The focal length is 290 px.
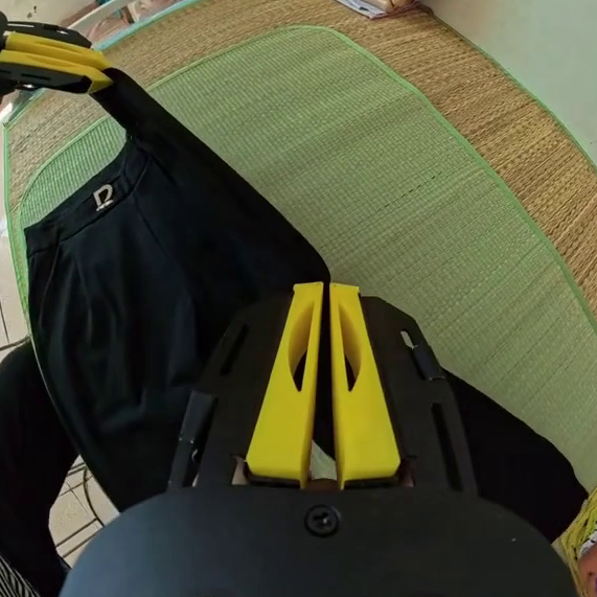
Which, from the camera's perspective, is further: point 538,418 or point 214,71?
point 214,71

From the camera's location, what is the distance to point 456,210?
0.34 m

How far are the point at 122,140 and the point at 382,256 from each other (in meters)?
0.44

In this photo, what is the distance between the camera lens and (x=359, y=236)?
33.8 centimetres

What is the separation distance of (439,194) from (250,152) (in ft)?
0.85

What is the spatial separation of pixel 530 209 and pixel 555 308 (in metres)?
0.15

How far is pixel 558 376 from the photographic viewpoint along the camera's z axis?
0.29 m

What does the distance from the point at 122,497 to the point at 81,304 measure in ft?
0.81

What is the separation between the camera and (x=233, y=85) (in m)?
0.39

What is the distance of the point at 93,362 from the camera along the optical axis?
12.30 inches

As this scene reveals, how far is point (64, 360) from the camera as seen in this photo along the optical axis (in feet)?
1.01

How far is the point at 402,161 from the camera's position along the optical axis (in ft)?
1.17

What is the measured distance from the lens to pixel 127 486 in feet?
0.94

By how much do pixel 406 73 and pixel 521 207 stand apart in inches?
11.37

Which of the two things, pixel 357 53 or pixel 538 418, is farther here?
pixel 357 53

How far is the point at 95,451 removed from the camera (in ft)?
0.96

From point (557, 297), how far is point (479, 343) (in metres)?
0.16

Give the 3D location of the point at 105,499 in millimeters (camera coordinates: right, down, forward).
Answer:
(-262, 262, 288)

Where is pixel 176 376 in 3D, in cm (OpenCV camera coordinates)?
(-13.9, 8.7, 31.0)

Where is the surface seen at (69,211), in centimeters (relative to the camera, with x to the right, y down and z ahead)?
(-34.7, -12.8, 35.7)
